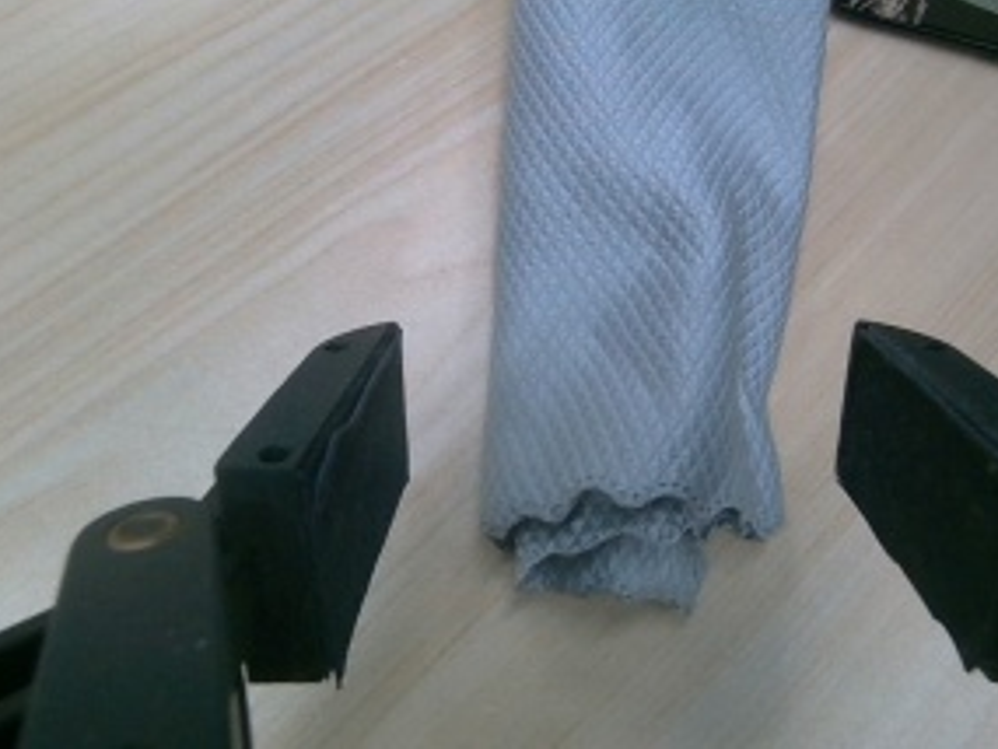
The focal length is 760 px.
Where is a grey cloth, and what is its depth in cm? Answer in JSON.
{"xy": [667, 26], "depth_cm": 17.0}
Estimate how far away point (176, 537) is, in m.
0.068
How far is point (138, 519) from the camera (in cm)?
7.1
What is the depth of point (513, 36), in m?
0.174
